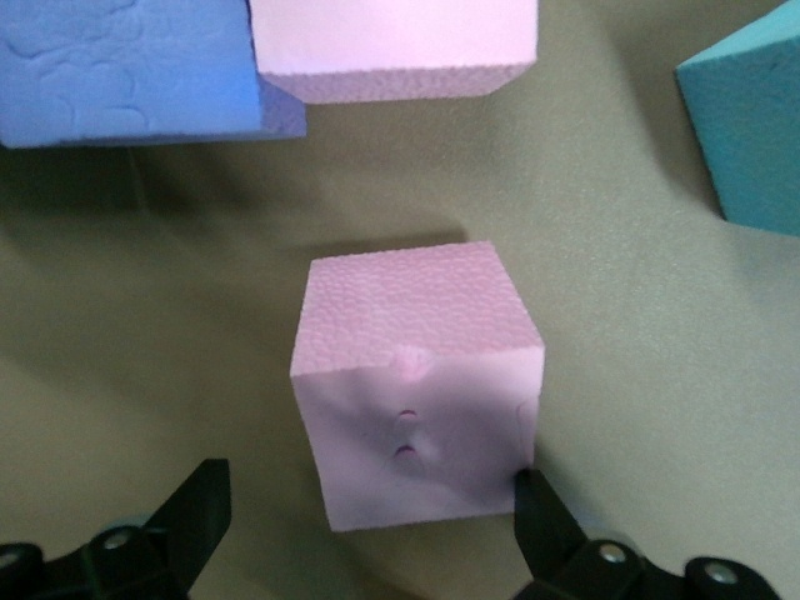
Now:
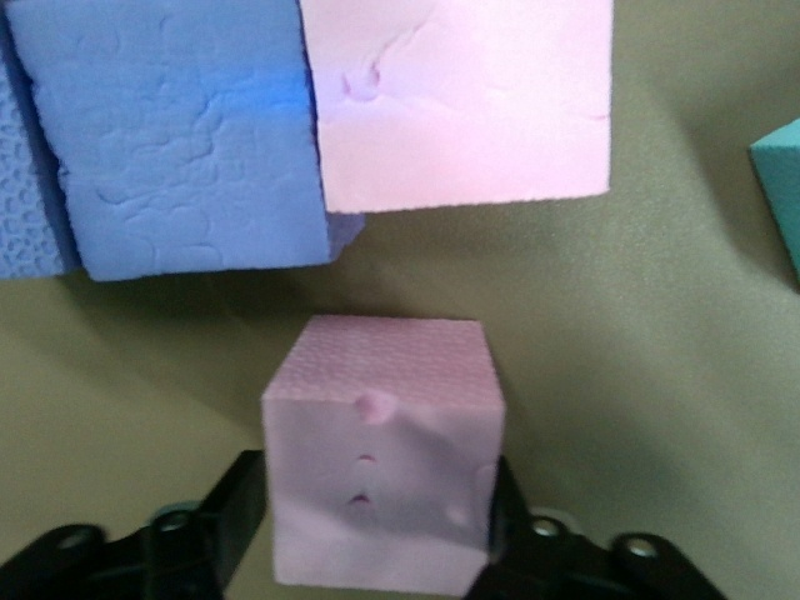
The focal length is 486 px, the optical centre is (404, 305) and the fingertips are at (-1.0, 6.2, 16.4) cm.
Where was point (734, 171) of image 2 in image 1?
[661, 94]
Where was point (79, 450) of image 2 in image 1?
out of view
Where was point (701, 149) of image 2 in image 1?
[631, 70]
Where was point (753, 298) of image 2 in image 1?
[679, 220]
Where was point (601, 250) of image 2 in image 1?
[541, 169]
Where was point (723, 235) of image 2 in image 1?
[652, 157]
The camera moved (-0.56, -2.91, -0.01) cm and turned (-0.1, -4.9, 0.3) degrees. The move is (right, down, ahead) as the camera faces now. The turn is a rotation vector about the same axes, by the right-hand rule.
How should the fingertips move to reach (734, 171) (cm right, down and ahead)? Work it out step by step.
Match in image 1: (661, 94)
Lens distortion: small
Corrected for the turn = (661, 94) rotated by (0.1, 4.9, -0.3) degrees = (716, 81)
Disparity in y = 81 - 171 = -90 px
Pixels from centre = 81 - 305 = -224 px
Depth = (focal length * move down - pixels from centre * move ahead) / disparity = (486 * (-2.91) - (-224) * (-0.01)) / (-90) = (-1414.26 - 2.24) / (-90) = -1416.5 / (-90) = 15.7 cm
Right of the camera ≈ 10.8 cm
Down from the camera ≈ -4.4 cm
Offset = (right, down, depth) - fingertips = (10.8, -4.4, 15.7) - (-1.0, 6.2, 16.4) = (11.8, -10.6, -0.7) cm
Would the fingertips close on that exact spot? no
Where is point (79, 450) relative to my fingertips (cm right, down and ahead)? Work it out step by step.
Match in image 1: out of view, so can't triangulate
Depth by eye ≈ 19.9 cm
Right of the camera ≈ -13.5 cm
Down from the camera ≈ 6.0 cm
Offset = (right, down, depth) - fingertips = (-13.5, 6.0, 19.9) - (-1.0, 6.2, 16.4) = (-12.5, -0.2, 3.5) cm
Would the fingertips close on that exact spot? no
